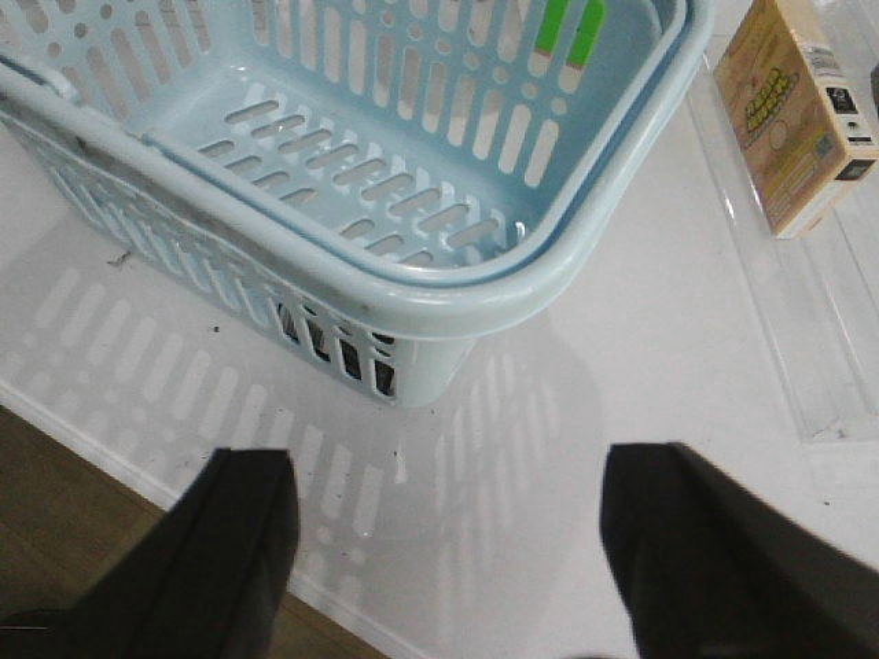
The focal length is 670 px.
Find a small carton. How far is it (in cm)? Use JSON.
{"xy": [806, 140], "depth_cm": 41.9}
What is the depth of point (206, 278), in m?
0.356
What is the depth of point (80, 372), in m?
0.371
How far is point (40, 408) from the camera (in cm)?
36.0
